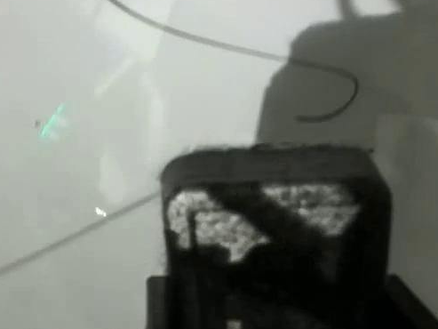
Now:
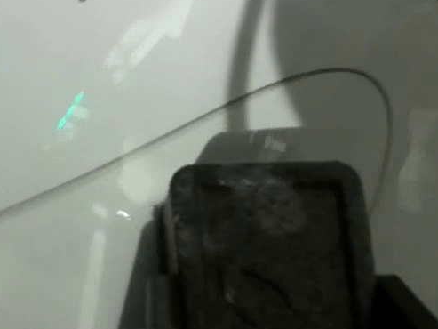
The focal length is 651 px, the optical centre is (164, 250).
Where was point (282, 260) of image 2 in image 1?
moved
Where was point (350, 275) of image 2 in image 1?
moved
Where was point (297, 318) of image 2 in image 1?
moved
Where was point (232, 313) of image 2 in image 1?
moved
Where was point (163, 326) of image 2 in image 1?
on the gripper
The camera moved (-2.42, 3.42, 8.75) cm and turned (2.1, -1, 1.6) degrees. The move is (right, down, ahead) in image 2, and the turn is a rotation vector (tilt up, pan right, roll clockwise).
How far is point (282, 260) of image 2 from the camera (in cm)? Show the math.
Match in image 1: it moved, so can't triangulate
Estimated depth ≈ 16.2 cm
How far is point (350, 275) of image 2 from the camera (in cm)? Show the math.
Match in image 1: it moved, so can't triangulate
Estimated depth ≈ 16.3 cm
